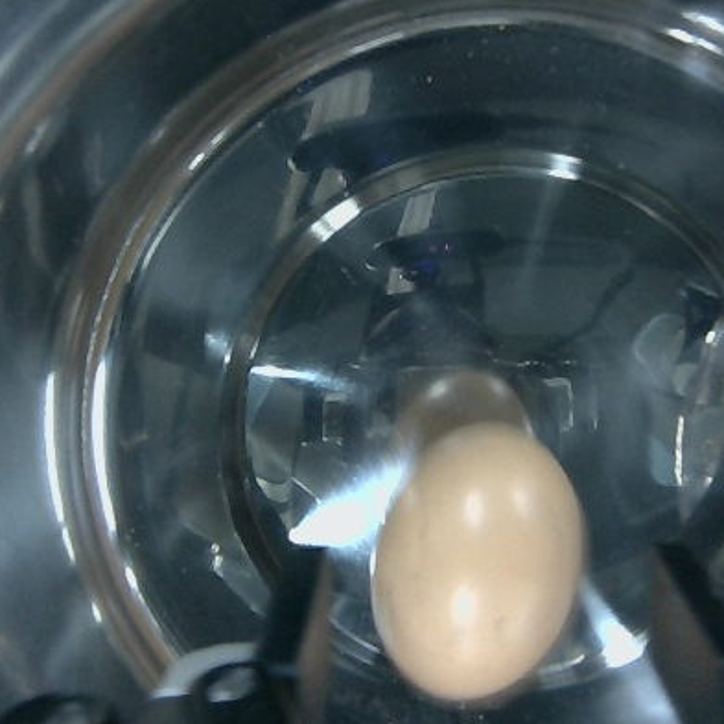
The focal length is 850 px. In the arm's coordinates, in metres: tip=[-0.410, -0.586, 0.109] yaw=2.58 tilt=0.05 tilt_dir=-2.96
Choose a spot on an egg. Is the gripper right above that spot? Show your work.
Egg: pixel (481, 538)
Where the gripper would land: (485, 594)
Gap right in the picture: about -0.001 m
Gap up in the picture: about 0.013 m
Picture right, in the arm's axes = (cos(yaw), sin(yaw)) = (cos(2.58), sin(2.58)) = (-0.846, 0.533)
Picture up, in the arm's axes = (-sin(yaw), cos(yaw)) = (-0.533, -0.846)
Move = gap right * picture right + gap up * picture up = -0.001 * (-0.846, 0.533) + 0.013 * (-0.533, -0.846) = (-0.006, -0.012) m
Target = tip + move = (-0.410, -0.586) + (-0.006, -0.012) = (-0.416, -0.598) m
Length of the move = sqrt((-0.006)^2 + (-0.012)^2) = 0.013 m
Lined up (within 0.02 m)? 0.013 < 0.02, so yes
